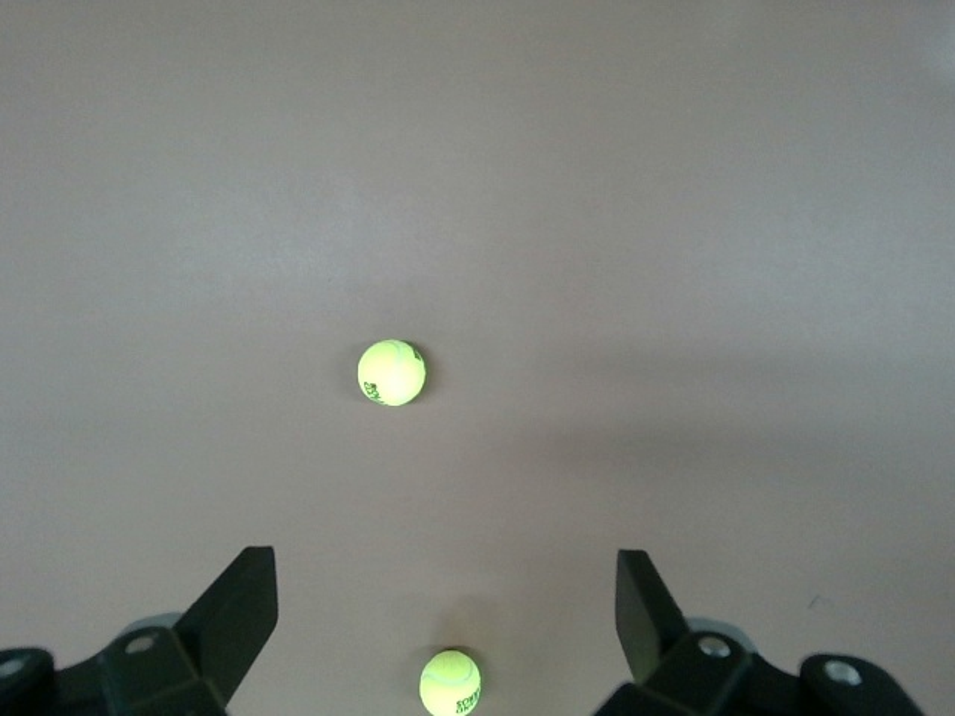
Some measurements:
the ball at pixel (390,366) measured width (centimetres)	6.6
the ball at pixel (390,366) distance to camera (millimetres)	579
